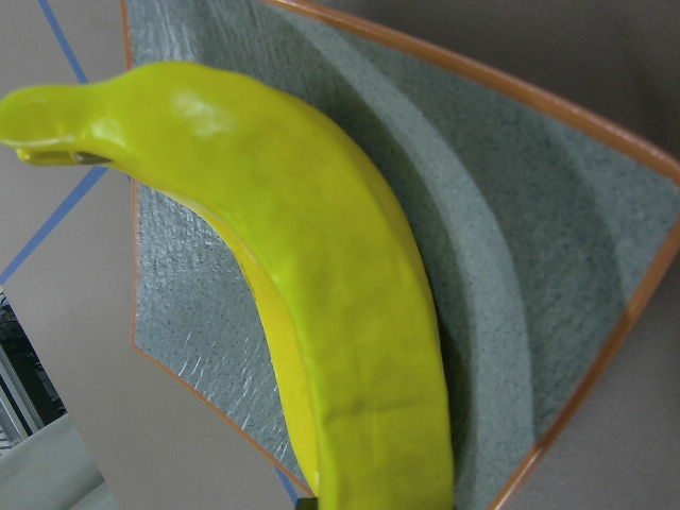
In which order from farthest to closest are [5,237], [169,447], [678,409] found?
[5,237]
[169,447]
[678,409]

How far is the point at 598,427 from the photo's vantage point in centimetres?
20.6

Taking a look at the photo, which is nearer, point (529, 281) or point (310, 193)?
point (310, 193)

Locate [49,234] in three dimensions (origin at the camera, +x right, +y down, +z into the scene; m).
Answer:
(-0.281, -0.022, 0.476)

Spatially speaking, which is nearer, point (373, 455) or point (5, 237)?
point (373, 455)

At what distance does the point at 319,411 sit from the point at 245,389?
0.142m

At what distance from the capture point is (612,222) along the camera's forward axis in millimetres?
119

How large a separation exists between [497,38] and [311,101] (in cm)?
7.1

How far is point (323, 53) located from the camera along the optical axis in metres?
0.156

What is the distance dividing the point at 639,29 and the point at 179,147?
0.143 metres

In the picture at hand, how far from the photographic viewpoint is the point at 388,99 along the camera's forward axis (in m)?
0.152

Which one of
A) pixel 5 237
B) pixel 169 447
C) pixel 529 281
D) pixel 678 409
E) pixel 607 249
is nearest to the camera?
pixel 607 249

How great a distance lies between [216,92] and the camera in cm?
12.4

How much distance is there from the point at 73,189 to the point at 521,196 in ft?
1.283

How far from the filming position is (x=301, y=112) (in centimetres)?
12.7

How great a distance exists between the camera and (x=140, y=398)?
48.2cm

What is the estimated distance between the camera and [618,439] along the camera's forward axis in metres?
0.203

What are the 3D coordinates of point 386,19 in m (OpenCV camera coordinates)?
(0.019, -0.096, 0.200)

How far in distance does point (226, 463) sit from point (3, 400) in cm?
93.0

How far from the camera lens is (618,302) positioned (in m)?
0.126

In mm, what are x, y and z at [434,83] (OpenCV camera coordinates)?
(26, -48, 137)

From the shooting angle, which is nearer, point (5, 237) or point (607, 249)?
point (607, 249)

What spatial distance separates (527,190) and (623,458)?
14.0cm
